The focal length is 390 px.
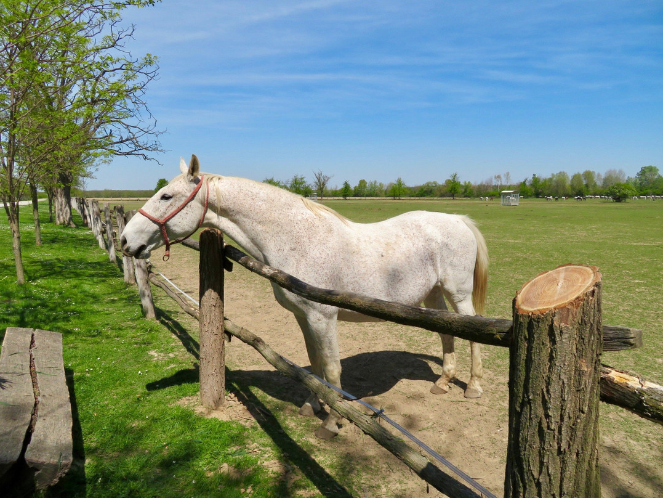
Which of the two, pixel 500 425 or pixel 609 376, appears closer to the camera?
pixel 609 376

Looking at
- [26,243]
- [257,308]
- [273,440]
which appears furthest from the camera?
[26,243]

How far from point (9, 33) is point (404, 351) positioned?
7.79 m

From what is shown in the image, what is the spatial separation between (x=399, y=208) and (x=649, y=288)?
35496mm

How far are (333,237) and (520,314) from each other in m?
2.28

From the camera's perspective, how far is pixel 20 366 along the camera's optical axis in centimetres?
362

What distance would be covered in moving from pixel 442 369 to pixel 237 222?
293 cm

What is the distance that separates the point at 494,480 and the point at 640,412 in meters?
2.19

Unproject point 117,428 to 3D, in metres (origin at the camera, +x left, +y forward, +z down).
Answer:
(1.94, 3.58, 1.63)

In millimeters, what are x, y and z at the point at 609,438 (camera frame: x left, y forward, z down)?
(-2439, 3459, 1659)

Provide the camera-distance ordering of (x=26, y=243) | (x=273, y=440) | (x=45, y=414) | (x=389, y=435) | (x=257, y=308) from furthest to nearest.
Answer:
(x=26, y=243) > (x=257, y=308) > (x=273, y=440) > (x=45, y=414) > (x=389, y=435)

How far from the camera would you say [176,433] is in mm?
3509

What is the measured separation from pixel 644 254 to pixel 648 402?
1439cm

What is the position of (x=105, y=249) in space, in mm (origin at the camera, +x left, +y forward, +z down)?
(8407, 14674, 12)

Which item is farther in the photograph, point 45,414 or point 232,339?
point 232,339

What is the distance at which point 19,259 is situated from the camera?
8.36 meters

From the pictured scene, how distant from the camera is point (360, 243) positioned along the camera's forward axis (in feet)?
11.8

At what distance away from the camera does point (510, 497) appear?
146 cm

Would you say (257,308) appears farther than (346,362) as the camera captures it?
Yes

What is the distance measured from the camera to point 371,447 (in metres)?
3.45

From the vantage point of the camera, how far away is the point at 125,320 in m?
6.76

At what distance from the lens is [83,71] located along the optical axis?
8.29 m

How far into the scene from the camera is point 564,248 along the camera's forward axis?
14.2 m
